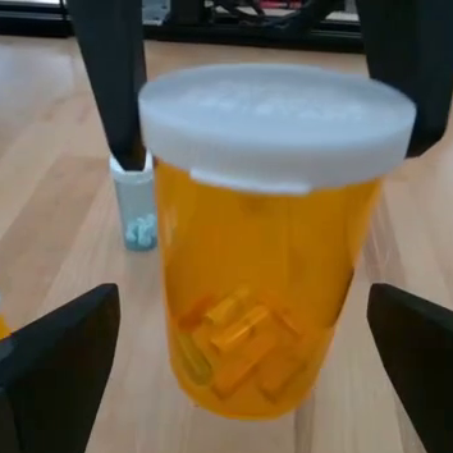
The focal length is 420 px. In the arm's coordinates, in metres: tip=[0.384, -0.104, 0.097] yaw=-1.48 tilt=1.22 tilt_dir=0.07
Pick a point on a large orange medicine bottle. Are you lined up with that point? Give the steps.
Large orange medicine bottle: pixel (265, 243)
Going straight down, the gripper lands: below the image
Gap right in the image ≈ -0.003 m
Gap up in the image ≈ -0.027 m, after correcting for the viewing angle (in raw pixels, the point is above the landing spot)
Image right, in the arm's axes = (cos(yaw), sin(yaw)) = (cos(-1.48), sin(-1.48)) = (0.091, -0.996)
Image up, in the arm's axes = (-sin(yaw), cos(yaw)) = (0.996, 0.091)
Move = gap right * image right + gap up * image up = -0.003 * (0.091, -0.996) + (-0.027) * (0.996, 0.091) = (-0.027, 0.001) m
New position = tip + move = (0.384, -0.104) + (-0.027, 0.001) = (0.357, -0.103) m
Length of the move = sqrt((-0.027)^2 + 0.001^2) = 0.027 m
Lined up (within 0.02 m)? 0.027 >= 0.02, so no
